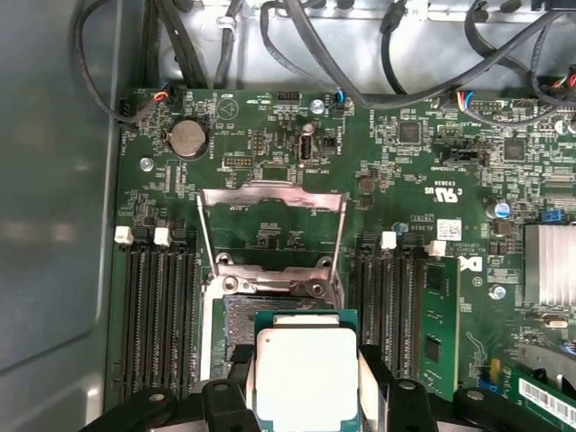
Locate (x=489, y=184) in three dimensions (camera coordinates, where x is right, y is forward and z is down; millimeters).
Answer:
(111, 196, -17)

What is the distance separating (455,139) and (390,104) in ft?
0.140

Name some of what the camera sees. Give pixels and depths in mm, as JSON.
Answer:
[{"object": "coin battery", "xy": [188, 137], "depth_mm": 194}, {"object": "cpu cover", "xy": [270, 197], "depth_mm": 198}, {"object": "finned heatsink", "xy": [549, 261], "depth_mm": 183}]

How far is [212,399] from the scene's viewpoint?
0.100 meters

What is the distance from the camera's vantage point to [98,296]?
0.616 feet

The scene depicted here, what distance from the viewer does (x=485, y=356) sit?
190mm

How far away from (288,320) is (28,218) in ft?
0.369

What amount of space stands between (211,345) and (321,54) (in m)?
0.155

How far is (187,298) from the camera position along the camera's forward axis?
0.632ft

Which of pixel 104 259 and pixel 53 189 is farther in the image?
pixel 104 259

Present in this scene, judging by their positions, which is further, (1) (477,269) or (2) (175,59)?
(2) (175,59)

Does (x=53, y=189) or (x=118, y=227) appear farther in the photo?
(x=118, y=227)

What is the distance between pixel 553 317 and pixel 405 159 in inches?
4.56

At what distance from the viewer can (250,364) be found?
0.132m

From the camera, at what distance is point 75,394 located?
171mm

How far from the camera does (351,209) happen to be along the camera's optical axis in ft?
0.645

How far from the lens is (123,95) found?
0.202 metres

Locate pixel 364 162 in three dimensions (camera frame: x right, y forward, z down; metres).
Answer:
(0.042, 0.199, -0.029)
